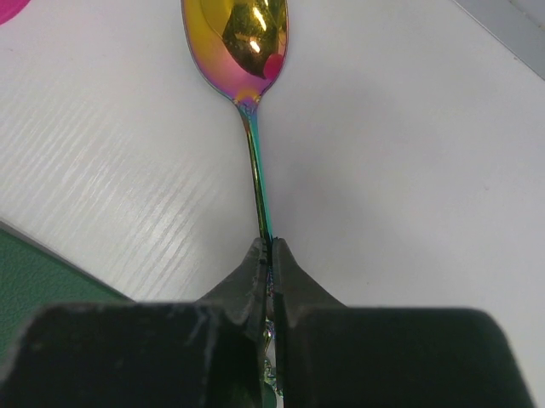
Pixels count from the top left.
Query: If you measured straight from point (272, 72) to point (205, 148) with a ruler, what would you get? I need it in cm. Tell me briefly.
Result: Point (205, 148) lies at a distance from point (272, 72) of about 4.4 cm.
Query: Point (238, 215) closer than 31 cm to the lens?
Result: yes
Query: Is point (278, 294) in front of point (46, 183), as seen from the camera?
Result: yes
